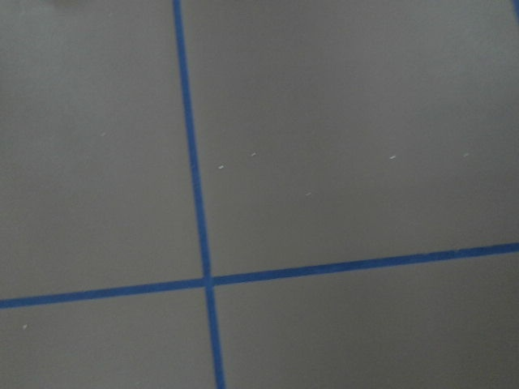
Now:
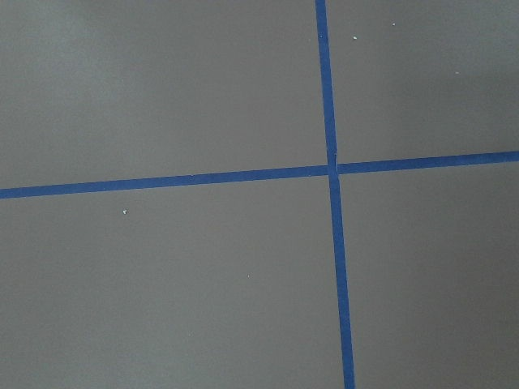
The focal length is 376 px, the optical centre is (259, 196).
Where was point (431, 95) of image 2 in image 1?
[285, 216]
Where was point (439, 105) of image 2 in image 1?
[292, 225]
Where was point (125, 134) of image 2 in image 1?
[24, 257]
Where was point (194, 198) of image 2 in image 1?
[83, 313]
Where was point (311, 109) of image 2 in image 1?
[184, 230]
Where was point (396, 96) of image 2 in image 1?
[255, 218]
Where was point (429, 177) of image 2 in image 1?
[285, 288]
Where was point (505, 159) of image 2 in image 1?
[349, 271]
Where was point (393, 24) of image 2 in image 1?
[251, 157]
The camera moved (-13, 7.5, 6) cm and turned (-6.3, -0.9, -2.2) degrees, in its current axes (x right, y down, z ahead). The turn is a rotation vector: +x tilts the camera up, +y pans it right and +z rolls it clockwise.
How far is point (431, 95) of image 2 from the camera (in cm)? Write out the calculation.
Match in image 1: (285, 216)
Lens distortion: small
With the camera's turn undone = (285, 216) rotated by (6.3, 0.9, 2.2) degrees = (291, 176)
Disparity in x = 291 - 431 = -140 px
Pixels from centre = 291 - 259 = 32 px
Depth = (focal length · move right - pixels from centre · move ahead) / disparity = (376 · (-13) - 32 · 6) / (-140) = (-4888 - 192) / (-140) = -5080 / (-140) = 36.3 cm
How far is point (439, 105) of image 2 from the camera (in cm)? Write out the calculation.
Match in image 1: (292, 225)
Lens distortion: small
With the camera's turn undone = (292, 225) rotated by (6.3, 0.9, 2.2) degrees = (298, 185)
Disparity in x = 298 - 439 = -141 px
Pixels from centre = 298 - 259 = 39 px
Depth = (focal length · move right - pixels from centre · move ahead) / disparity = (376 · (-13) - 39 · 6) / (-141) = (-4888 - 234) / (-141) = -5122 / (-141) = 36.3 cm
